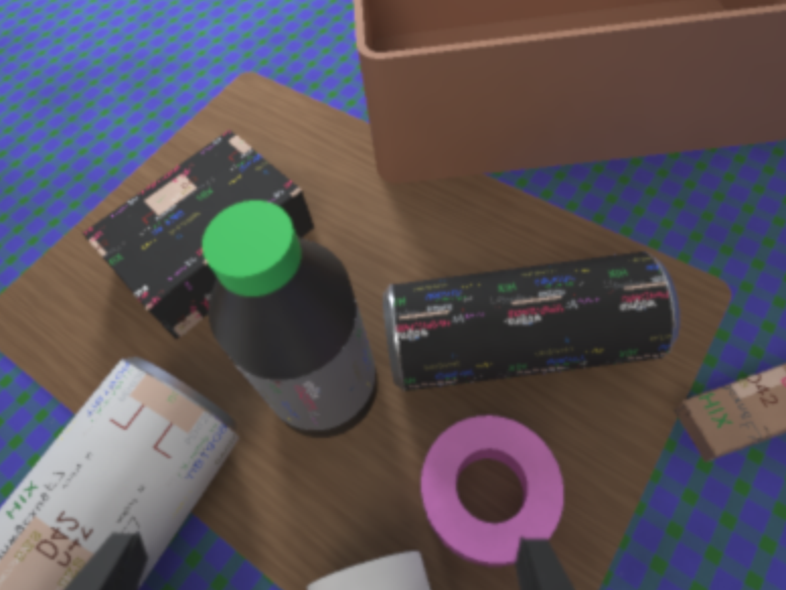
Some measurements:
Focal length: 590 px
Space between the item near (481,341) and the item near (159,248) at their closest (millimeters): 79 millimeters
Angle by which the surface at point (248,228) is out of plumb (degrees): 90°
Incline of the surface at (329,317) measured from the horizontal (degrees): 61°
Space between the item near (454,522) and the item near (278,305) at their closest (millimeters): 39 millimeters
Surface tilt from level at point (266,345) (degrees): 61°
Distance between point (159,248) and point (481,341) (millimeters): 181 millimeters
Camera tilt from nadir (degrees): 29°
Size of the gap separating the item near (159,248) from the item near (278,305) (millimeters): 53 millimeters
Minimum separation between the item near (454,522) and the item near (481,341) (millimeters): 16 millimeters
